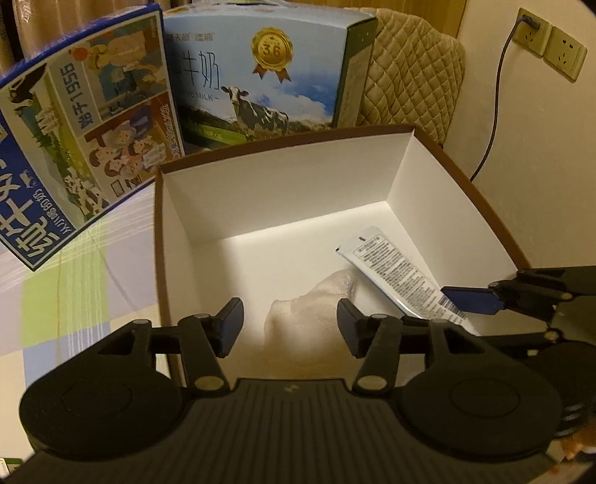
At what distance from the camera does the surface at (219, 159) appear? 208 mm.
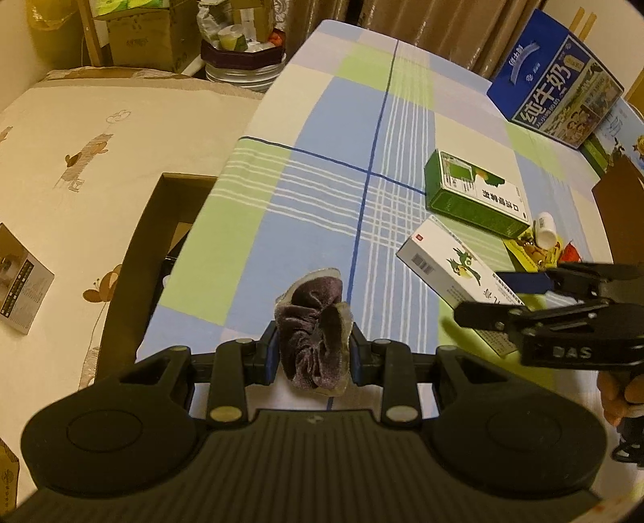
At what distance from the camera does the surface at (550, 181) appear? 363 mm.
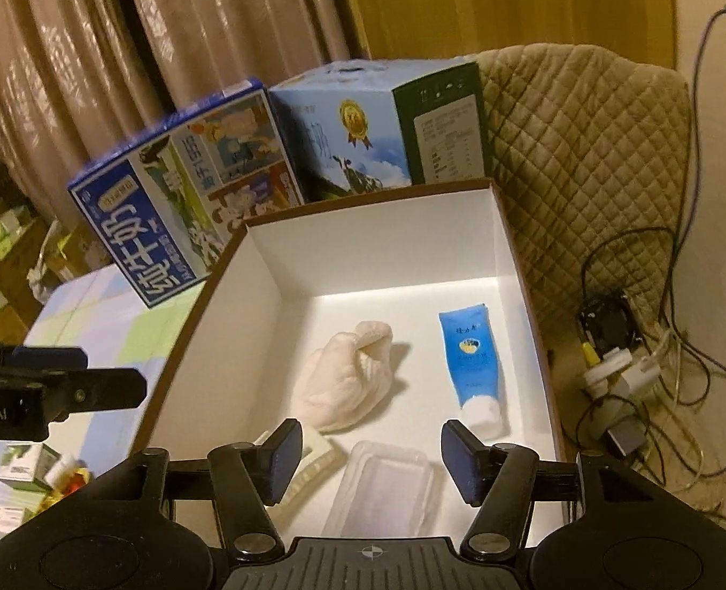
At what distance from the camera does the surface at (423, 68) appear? 370 mm.
